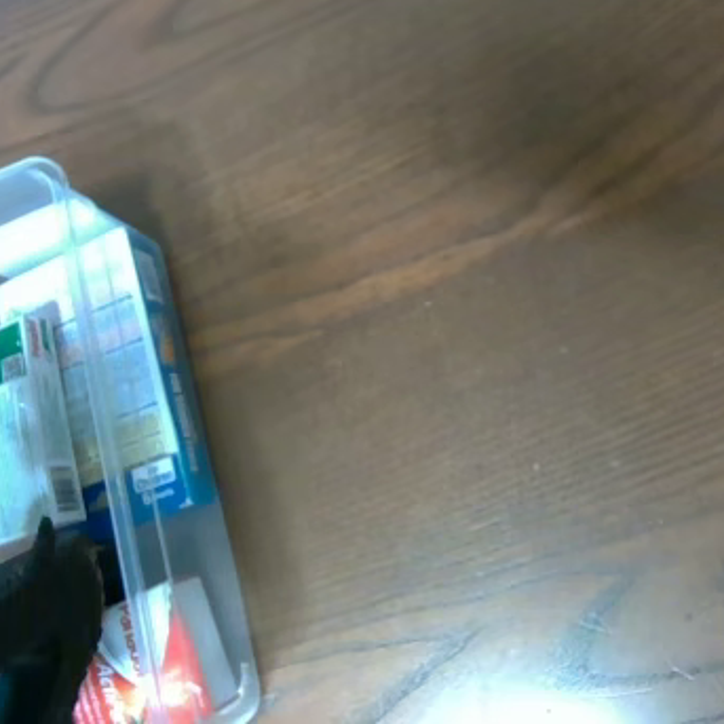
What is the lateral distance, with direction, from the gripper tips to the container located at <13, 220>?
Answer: For the container located at <13, 220>: 9.5 in left.
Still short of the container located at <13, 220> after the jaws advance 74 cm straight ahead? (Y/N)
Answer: N
